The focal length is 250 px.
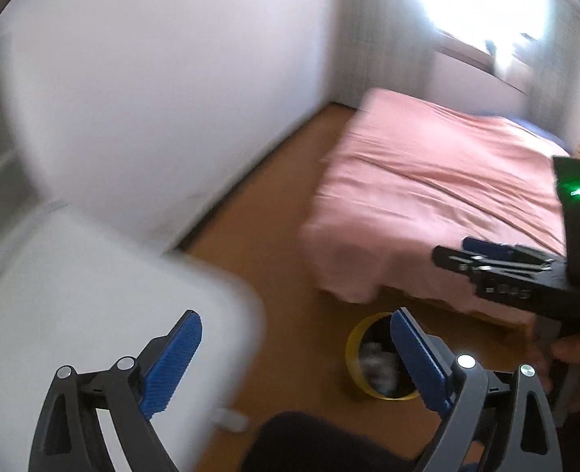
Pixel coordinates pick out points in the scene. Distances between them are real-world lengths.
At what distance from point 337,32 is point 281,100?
1.448 meters

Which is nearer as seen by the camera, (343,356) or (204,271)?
(343,356)

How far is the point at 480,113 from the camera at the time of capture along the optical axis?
1.883 metres

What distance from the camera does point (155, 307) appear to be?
0.570ft

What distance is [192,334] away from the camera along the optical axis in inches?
3.86

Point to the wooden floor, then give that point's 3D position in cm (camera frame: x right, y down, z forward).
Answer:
(293,239), at (1.4, 1.6, 113.9)

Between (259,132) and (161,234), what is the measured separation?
842 mm

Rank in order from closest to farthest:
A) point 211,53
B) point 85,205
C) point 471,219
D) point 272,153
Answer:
point 85,205, point 471,219, point 211,53, point 272,153

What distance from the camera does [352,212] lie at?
596 mm

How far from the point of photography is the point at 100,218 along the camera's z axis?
22.96 inches

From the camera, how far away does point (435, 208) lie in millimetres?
674

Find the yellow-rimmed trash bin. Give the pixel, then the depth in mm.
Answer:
(353, 345), 555 mm

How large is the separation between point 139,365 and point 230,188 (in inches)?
50.06

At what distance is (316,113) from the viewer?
2.302m

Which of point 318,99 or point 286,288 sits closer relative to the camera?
point 286,288

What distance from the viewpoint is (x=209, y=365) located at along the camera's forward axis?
0.489 feet

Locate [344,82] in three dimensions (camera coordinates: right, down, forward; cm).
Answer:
(61.3, -175.5, 239.9)

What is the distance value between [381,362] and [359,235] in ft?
1.418

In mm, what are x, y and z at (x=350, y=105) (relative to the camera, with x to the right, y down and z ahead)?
(706, -1540, 2579)
